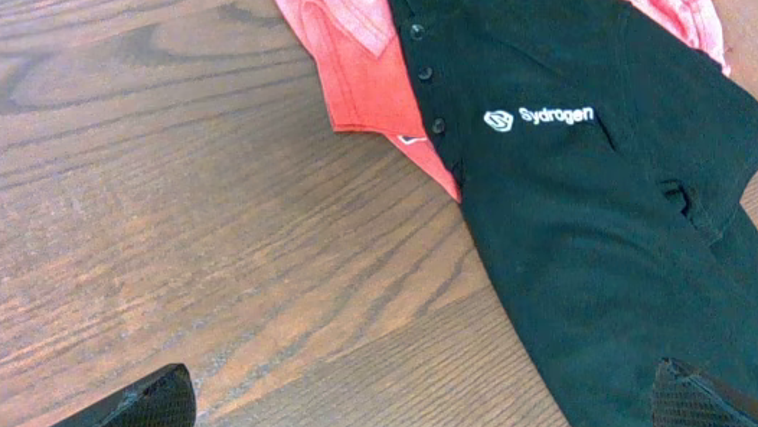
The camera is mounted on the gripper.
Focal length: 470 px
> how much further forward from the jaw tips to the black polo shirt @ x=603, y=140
approximately 0.282 metres
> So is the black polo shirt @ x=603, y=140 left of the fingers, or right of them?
right
